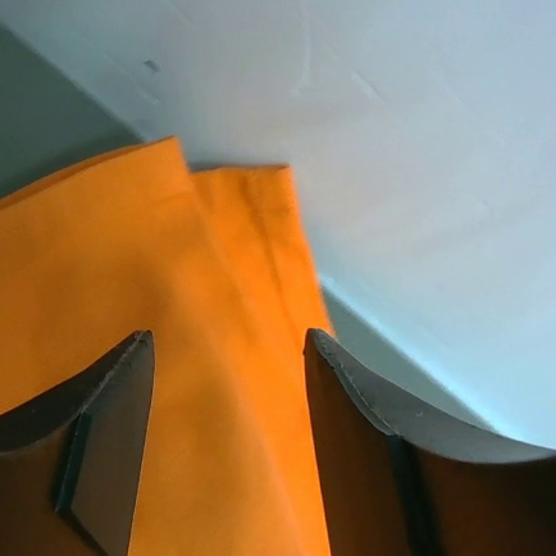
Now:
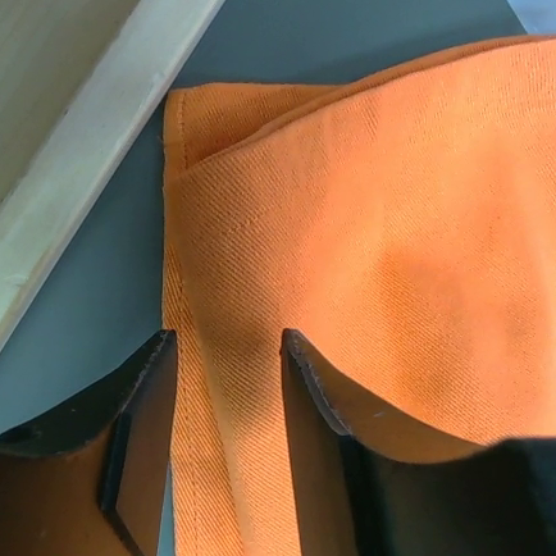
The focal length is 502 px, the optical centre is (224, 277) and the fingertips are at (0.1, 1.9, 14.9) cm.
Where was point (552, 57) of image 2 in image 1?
[149, 162]
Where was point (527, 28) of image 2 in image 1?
[143, 136]
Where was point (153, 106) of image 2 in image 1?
out of view
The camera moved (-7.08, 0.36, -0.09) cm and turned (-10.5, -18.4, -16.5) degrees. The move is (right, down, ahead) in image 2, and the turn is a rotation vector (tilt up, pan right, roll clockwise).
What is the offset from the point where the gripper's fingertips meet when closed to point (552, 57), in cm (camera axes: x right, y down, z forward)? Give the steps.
In image 1: (149, 162)
Lens distortion: small
Corrected for the turn = (149, 162) rotated by (10.5, 18.4, 16.5) degrees = (363, 64)
Disparity in x = 363 - 552 = -189 px
Pixels from centre = 363 - 224 = 139 px
Depth = (focal length * move right - pixels from centre * move ahead) / disparity = (502 * (-7.08) - 139 * (-0.09)) / (-189) = (-3554.16 - (-12.51)) / (-189) = -3541.65 / (-189) = 18.7 cm
Right of the camera ~ 12.4 cm
Down from the camera ~ -8.3 cm
From the fingertips = (right, down, depth) - fingertips = (12.4, -8.3, 18.7) - (0.1, 1.9, 14.9) = (12.3, -10.2, 3.8) cm
Is that point where the fingertips would close? no
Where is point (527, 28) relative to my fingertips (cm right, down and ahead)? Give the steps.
In image 1: (143, 136)
Lens distortion: small
Corrected for the turn = (143, 136) rotated by (10.5, 18.4, 16.5) degrees = (366, 33)
Disparity in x = 366 - 527 = -161 px
Pixels from centre = 366 - 224 = 142 px
Depth = (focal length * move right - pixels from centre * move ahead) / disparity = (502 * (-7.08) - 142 * (-0.09)) / (-161) = (-3554.16 - (-12.78)) / (-161) = -3541.38 / (-161) = 22.0 cm
Right of the camera ~ 13.5 cm
Down from the camera ~ -11.1 cm
From the fingertips = (right, down, depth) - fingertips = (13.5, -11.1, 22.0) - (0.1, 1.9, 14.9) = (13.4, -13.0, 7.1) cm
Is that point where the fingertips would close? no
